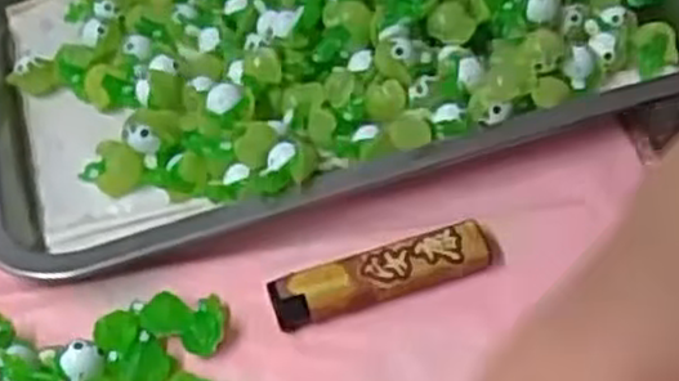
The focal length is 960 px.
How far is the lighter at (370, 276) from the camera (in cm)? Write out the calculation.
Edges: (272, 309), (495, 240)
Real span ≈ 8.4 cm
Apparent span = √((495 - 272)² + (309 - 240)²) = 233 px
Depth = focal length × real span / apparent span = 960 × 8.4 / 233 = 34.6 cm
